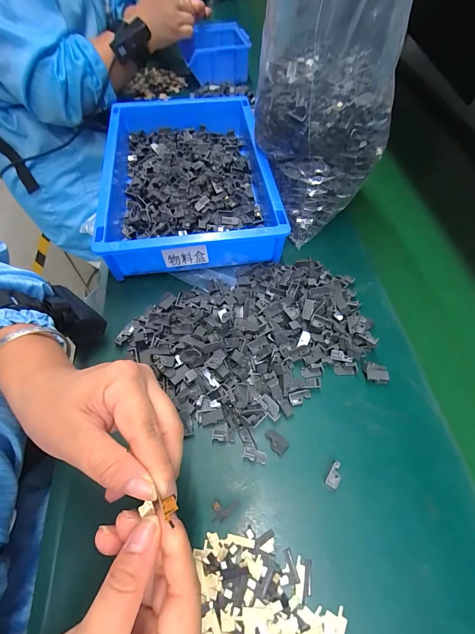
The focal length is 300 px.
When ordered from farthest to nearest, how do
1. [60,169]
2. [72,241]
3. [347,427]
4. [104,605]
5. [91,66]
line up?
[72,241] > [60,169] > [91,66] > [347,427] > [104,605]

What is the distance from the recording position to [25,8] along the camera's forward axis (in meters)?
0.459

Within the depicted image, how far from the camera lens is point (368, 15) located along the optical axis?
24.6 cm

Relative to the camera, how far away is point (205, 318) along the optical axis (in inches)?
12.57

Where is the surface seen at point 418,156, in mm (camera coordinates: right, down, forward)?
(428, -380, 701)

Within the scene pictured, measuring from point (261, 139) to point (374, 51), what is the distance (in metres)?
0.135

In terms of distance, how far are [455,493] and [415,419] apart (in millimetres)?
62

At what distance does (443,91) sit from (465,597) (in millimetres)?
753

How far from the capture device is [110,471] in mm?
153

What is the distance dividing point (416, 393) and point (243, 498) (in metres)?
0.195

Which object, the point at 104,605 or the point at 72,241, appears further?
the point at 72,241

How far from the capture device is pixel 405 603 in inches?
8.50

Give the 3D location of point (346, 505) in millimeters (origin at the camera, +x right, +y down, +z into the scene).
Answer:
(92, 158, 249)

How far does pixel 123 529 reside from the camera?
0.157 meters

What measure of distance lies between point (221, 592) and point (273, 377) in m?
0.165

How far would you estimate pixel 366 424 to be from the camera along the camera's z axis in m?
0.281

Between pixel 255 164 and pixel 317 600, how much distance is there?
48.6 cm

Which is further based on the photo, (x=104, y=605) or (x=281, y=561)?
(x=281, y=561)

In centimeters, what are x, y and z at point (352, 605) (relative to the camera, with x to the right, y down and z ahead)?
(8.4, 21.2, 21.8)

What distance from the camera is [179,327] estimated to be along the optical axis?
12.27 inches

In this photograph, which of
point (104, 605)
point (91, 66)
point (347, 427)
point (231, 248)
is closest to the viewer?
point (104, 605)

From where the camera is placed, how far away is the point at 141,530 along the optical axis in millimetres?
152

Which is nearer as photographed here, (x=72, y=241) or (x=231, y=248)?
(x=231, y=248)
